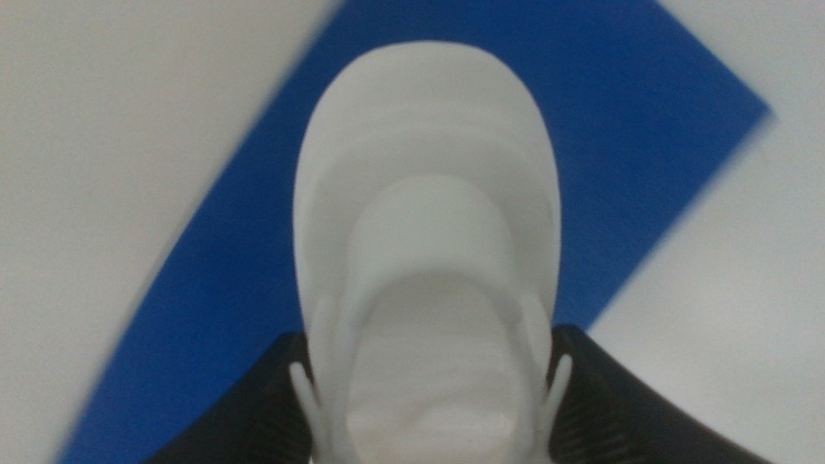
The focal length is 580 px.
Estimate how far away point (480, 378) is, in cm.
13.2
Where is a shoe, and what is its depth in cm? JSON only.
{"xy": [428, 219], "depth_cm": 14.6}
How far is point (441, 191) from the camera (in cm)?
15.2
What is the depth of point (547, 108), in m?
0.168
